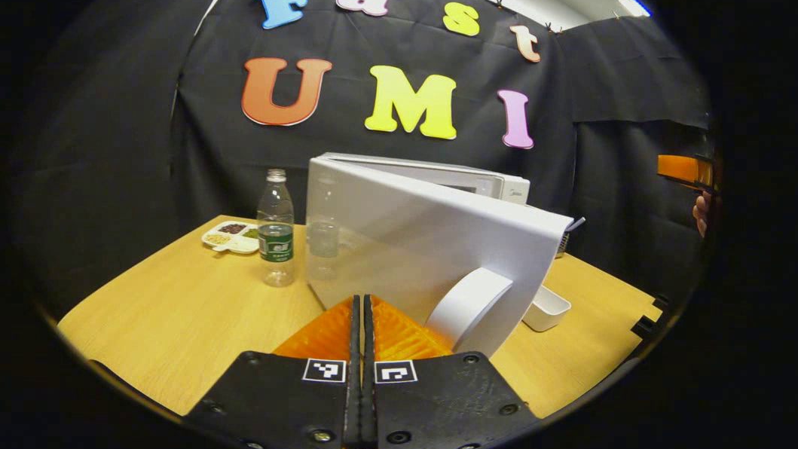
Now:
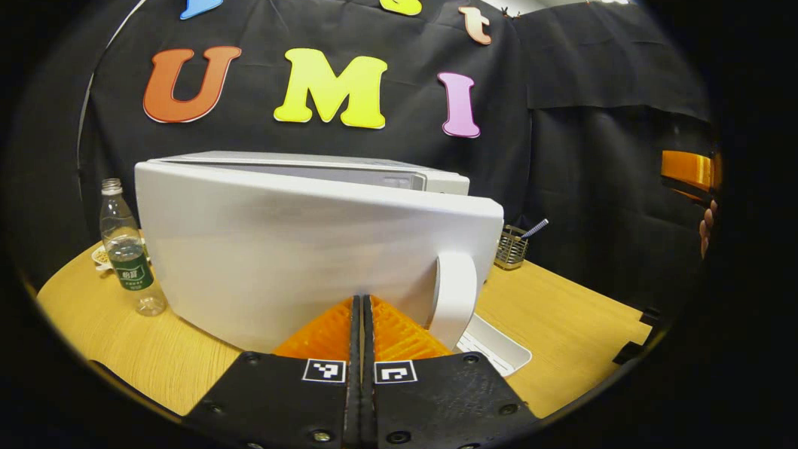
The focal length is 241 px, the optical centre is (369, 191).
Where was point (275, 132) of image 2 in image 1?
[365, 138]
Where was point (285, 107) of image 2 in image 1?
[374, 117]
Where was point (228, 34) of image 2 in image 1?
[315, 47]
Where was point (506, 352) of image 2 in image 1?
[551, 305]
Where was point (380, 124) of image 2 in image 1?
[452, 135]
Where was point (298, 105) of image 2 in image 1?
[385, 116]
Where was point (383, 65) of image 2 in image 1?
[453, 83]
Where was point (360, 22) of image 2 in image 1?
[429, 42]
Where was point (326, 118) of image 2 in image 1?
[408, 129]
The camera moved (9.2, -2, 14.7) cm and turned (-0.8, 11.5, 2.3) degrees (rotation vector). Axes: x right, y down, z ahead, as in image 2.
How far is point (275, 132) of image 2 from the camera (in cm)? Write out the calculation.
Same point in image 1: (365, 138)
Lens distortion: too large to triangulate
Depth by eye ≈ 63.3 cm
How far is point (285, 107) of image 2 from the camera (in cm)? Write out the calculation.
Same point in image 1: (374, 117)
Lens distortion: too large to triangulate
Depth by eye ≈ 63.4 cm
